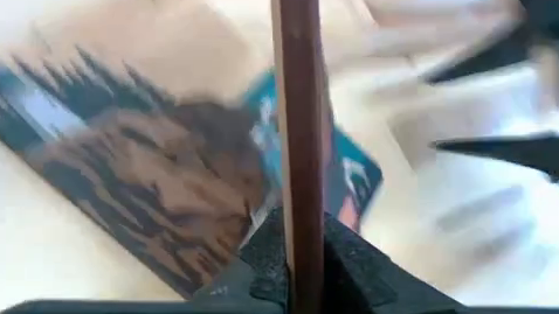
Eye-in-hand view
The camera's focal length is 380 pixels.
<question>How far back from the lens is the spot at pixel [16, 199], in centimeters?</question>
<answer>18 cm</answer>
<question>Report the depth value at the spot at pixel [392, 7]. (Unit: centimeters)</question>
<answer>40 cm</answer>
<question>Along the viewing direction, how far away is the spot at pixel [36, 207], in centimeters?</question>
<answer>18 cm</answer>
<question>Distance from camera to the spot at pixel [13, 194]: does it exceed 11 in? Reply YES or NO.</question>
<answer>NO</answer>
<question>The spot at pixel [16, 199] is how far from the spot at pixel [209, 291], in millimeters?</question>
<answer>167 mm</answer>
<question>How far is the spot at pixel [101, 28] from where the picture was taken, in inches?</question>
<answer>9 in</answer>
